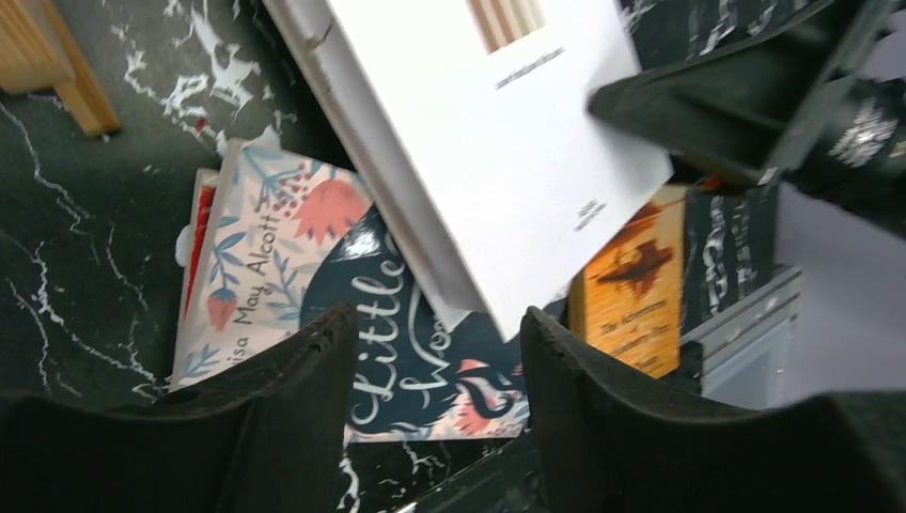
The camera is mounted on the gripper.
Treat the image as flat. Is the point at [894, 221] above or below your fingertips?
Above.
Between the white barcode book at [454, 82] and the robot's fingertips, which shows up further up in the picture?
The white barcode book at [454, 82].
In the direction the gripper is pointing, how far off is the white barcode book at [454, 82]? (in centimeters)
8 cm.
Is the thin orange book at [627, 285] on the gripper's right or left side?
Right.
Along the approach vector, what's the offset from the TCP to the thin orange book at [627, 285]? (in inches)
5 in.
